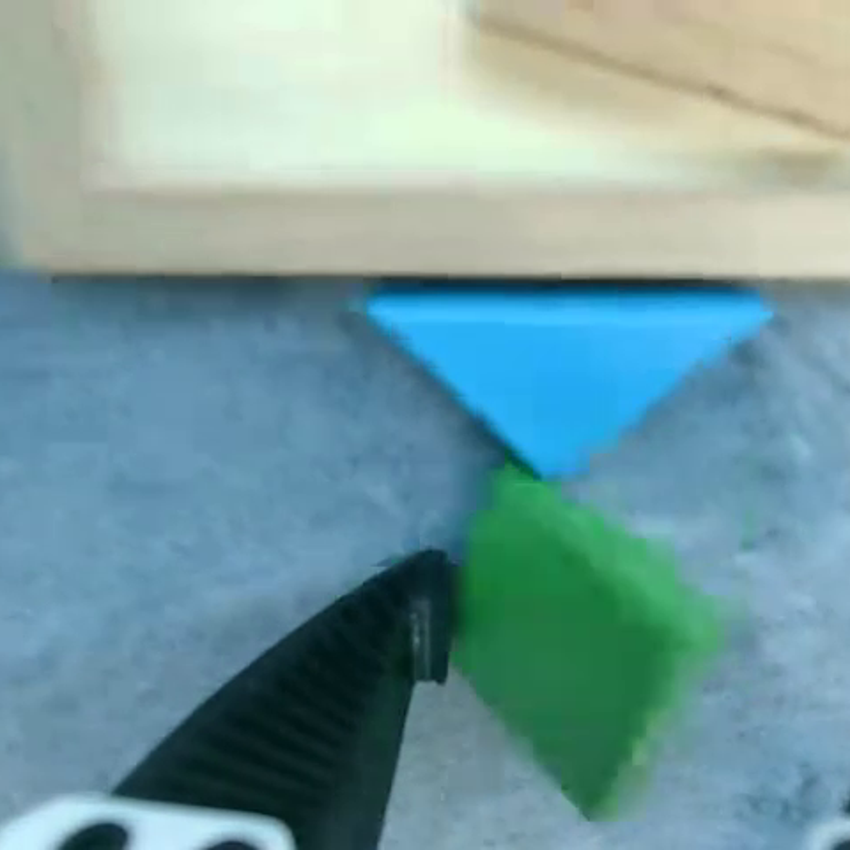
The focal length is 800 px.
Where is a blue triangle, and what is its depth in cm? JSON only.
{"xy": [562, 372], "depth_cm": 9.7}
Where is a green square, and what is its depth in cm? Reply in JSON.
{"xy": [583, 647], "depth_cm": 9.9}
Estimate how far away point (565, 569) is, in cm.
10.0
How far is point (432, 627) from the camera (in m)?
0.112
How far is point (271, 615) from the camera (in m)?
0.117
